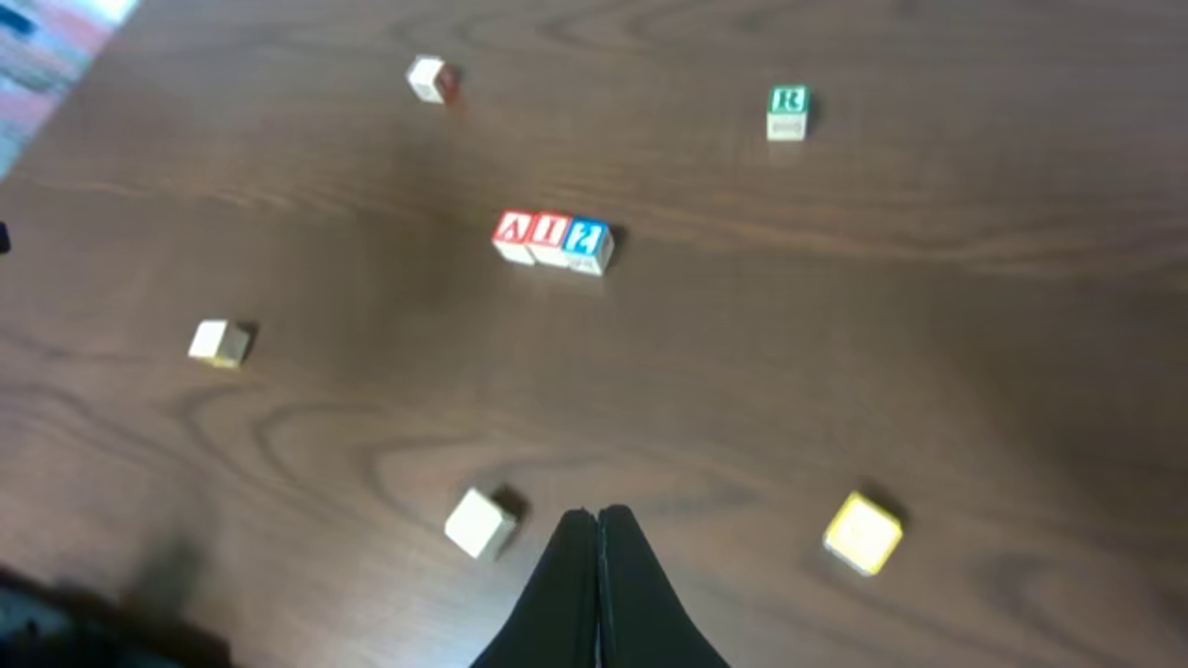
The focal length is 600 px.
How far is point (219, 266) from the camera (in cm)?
59.9
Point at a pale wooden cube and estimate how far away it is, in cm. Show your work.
Location: (219, 340)
Edge pixels: (195, 333), (243, 352)
Apparent span = sqrt((243 - 195)**2 + (352 - 333)**2) = 52 px
Real span ~ 4.2 cm
Depth = focal length * real span / apparent span = 600 * 4.2 / 52 = 48.5 cm
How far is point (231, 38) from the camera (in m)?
0.774
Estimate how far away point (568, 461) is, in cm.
42.4
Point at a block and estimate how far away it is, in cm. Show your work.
Location: (864, 535)
Edge pixels: (845, 561), (880, 508)
Apparent span = sqrt((880 - 845)**2 + (561 - 508)**2) = 64 px
Real span ~ 3.5 cm
Depth = focal length * real span / apparent span = 600 * 3.5 / 64 = 32.8 cm
